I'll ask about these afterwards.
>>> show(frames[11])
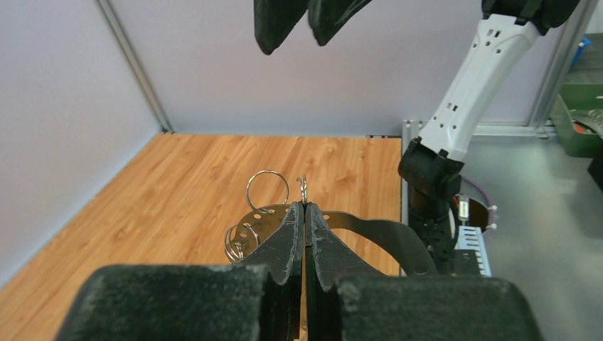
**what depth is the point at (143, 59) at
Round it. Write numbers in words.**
eighty-four centimetres

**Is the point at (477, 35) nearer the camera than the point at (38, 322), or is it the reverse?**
the point at (477, 35)

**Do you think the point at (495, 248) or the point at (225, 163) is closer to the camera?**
the point at (495, 248)

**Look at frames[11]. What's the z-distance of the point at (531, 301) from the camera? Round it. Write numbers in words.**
forty-two centimetres

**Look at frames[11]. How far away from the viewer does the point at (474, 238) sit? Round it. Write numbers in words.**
fifty-one centimetres

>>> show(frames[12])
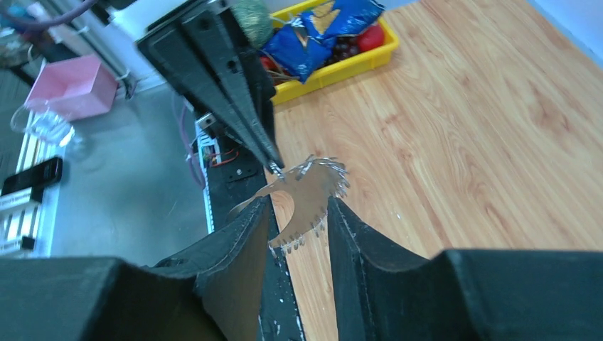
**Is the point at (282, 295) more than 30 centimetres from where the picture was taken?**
yes

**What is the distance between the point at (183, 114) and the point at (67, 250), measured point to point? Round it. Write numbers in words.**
thirty-seven centimetres

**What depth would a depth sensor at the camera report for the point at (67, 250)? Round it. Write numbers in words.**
sixty-two centimetres

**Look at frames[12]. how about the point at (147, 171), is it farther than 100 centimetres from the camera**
no

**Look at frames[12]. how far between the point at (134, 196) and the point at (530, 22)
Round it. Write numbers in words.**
ninety-six centimetres

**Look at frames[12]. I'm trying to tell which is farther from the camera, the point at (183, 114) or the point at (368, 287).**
the point at (183, 114)

